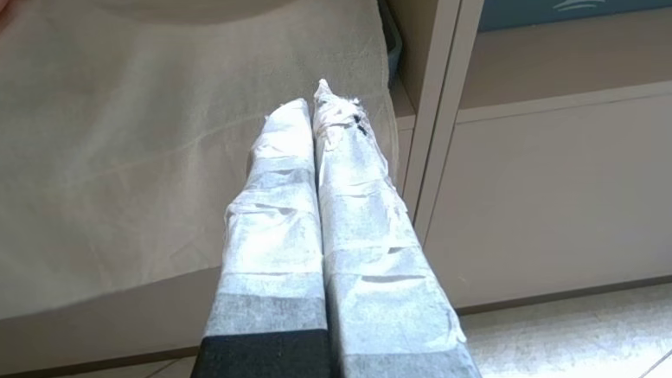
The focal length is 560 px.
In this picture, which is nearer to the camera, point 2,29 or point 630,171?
point 2,29

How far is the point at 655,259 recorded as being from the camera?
0.700m

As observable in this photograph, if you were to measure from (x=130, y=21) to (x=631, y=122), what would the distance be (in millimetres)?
400

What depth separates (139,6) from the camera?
1.251 ft

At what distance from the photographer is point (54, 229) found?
38.4cm

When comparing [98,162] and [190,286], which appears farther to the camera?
[190,286]

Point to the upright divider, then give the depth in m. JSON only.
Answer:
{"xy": [454, 28], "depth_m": 0.361}

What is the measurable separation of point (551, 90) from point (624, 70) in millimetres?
65

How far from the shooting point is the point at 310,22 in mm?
373

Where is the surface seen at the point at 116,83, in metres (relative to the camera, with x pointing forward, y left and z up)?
(0.363, 0.151, 0.072)

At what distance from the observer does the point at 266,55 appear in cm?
37.0

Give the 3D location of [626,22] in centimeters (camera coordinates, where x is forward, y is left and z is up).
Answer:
(48.7, -24.3, 14.1)

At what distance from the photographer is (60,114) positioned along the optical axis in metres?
0.360

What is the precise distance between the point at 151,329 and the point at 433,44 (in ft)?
1.381

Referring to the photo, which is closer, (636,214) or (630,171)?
(630,171)

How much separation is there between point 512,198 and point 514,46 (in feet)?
0.456

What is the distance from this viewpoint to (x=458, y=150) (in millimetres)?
452

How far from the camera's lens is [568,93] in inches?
17.07
